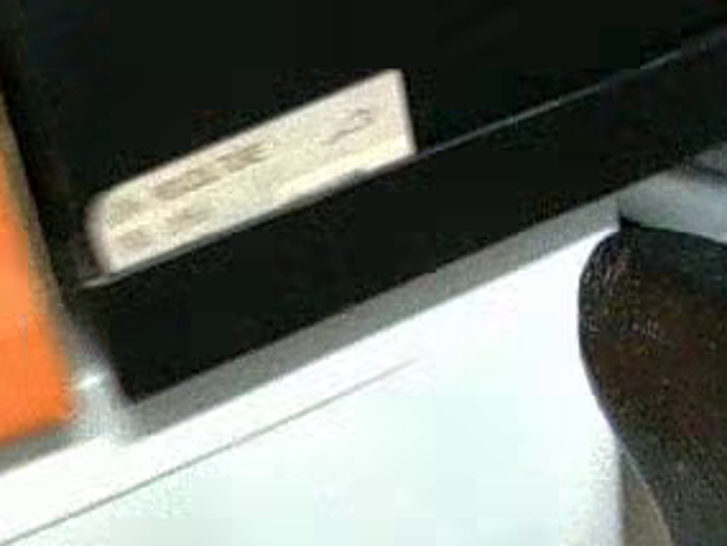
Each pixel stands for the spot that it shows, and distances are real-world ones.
line length point 151,213 to point 519,335: 11.1 cm
lens-to-point 457,325 distance: 26.5 cm
point 638,358 ↔ point 424,93 distance: 13.1 cm
point 246,378 camera range: 24.1 cm
camera-to-point 195,192 distance: 20.8 cm
